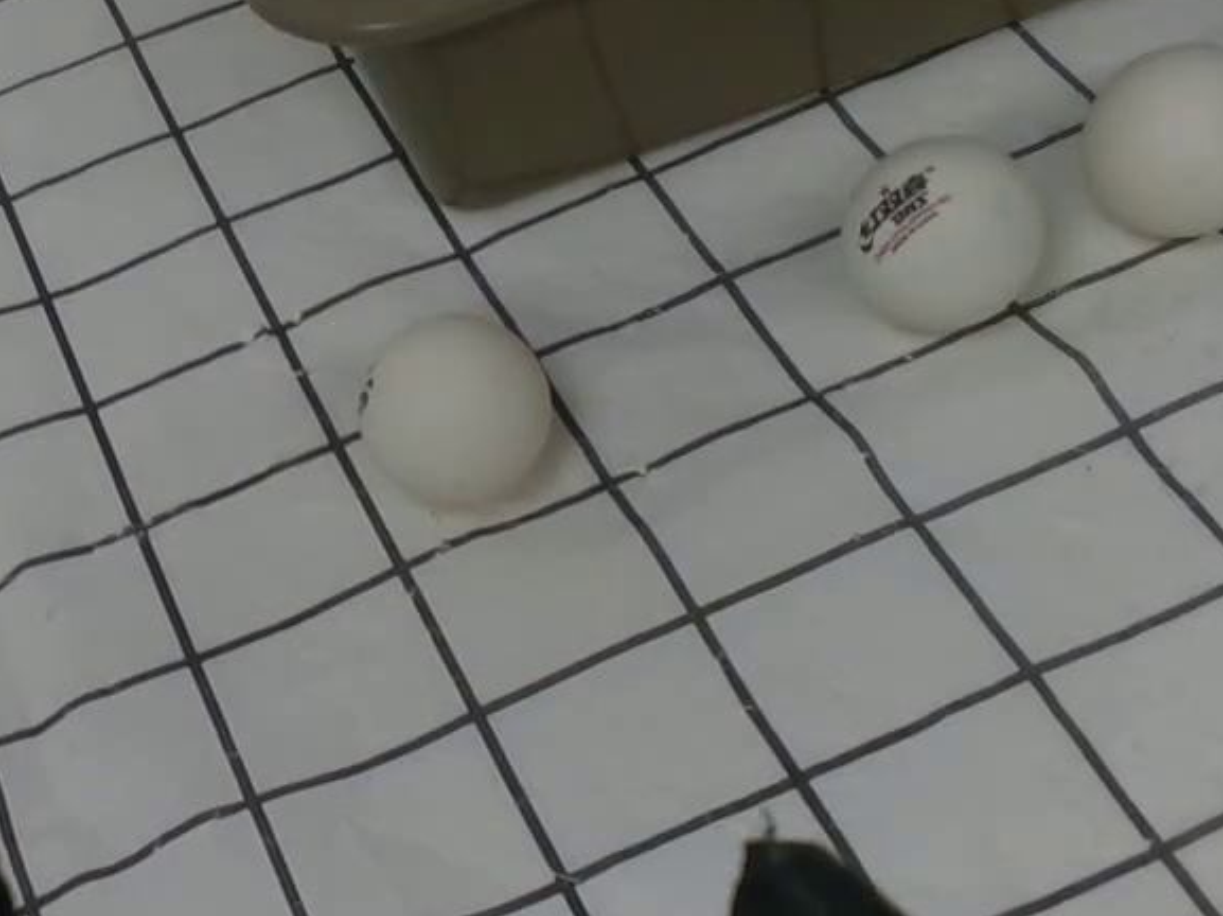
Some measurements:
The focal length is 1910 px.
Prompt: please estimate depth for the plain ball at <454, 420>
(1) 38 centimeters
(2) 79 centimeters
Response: (1)

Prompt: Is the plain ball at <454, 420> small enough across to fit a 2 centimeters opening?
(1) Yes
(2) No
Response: (2)

